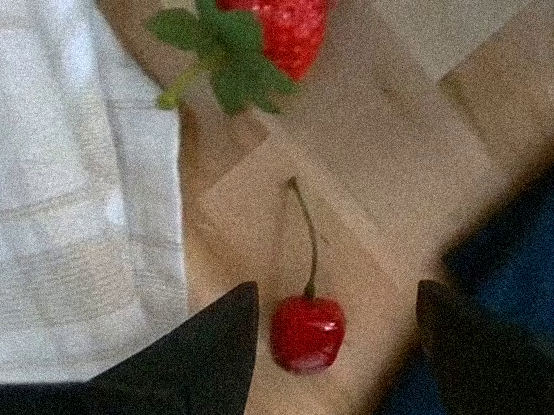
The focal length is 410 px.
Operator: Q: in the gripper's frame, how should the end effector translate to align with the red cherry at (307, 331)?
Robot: 10 millimetres to the left, then 10 millimetres down
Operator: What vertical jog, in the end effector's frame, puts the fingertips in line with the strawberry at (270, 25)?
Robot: 65 millimetres up
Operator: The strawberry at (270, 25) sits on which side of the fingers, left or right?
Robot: left
